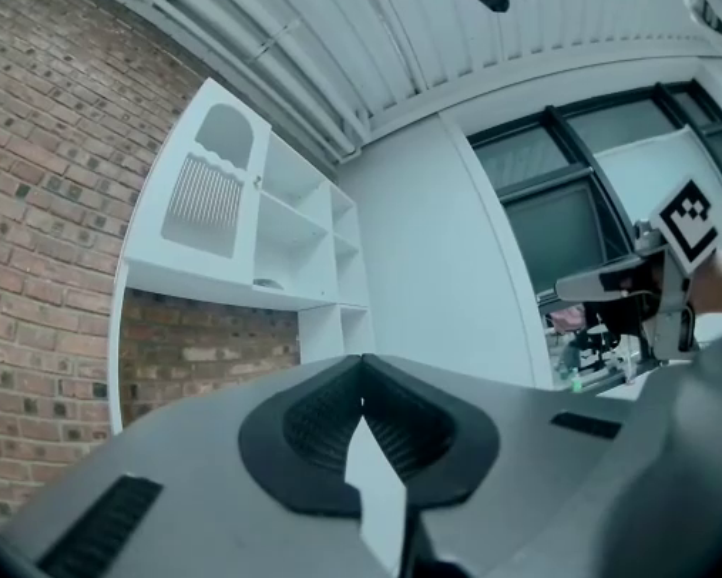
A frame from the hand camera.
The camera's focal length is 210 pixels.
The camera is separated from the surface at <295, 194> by 103.4 cm.
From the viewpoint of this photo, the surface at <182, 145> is 36.3 cm away.
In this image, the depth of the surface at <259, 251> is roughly 84.1 cm.
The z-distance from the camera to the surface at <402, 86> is 127.4 cm.
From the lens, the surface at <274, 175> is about 88.0 cm away.
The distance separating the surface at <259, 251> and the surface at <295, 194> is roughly 40.2 cm.
